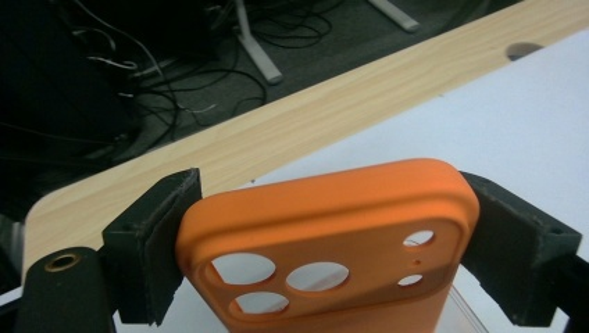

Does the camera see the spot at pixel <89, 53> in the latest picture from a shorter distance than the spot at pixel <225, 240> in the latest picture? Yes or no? no
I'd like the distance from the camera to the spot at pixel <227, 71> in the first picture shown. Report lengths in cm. Depth: 140.6 centimetres.
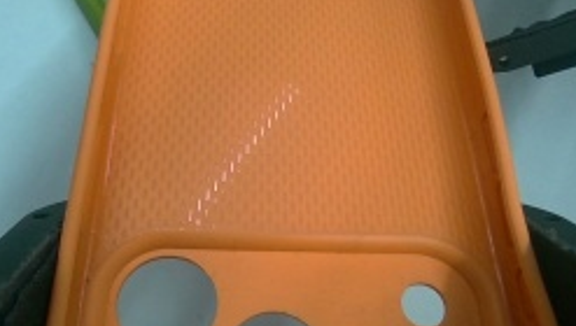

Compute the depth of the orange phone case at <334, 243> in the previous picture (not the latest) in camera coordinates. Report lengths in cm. The orange phone case at <334, 243> in the previous picture (not the latest) sits about 6.9 centimetres away.
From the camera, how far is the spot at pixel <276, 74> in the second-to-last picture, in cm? The depth is 131.5 centimetres.
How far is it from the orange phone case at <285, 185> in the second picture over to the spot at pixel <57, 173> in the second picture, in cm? It comes to 11.5 centimetres.
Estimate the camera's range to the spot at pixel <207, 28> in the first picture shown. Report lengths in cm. Estimated at 115.6 centimetres.
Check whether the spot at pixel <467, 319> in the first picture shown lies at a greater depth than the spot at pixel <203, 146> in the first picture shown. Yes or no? no
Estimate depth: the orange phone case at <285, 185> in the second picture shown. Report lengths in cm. Approximately 8.5 centimetres.
